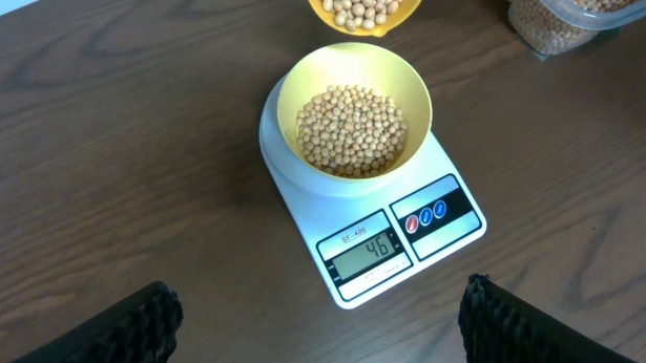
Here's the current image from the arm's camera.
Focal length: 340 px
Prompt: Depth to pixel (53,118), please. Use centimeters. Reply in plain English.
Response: Measured from the camera, pixel (53,118) is 35.3 cm away.

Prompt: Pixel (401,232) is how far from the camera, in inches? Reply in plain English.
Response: In camera coordinates, pixel (401,232) has a depth of 11.7 in.

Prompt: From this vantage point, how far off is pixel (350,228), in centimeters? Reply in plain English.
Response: The z-distance from the camera to pixel (350,228) is 29.5 cm.

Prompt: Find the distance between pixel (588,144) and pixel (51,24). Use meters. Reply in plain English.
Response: As the crow flies, pixel (588,144) to pixel (51,24) is 0.605 m.

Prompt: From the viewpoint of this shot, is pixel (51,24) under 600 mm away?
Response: yep

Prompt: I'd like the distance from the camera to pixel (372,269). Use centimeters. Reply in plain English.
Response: Along the camera's viewing axis, pixel (372,269) is 28.9 cm out.

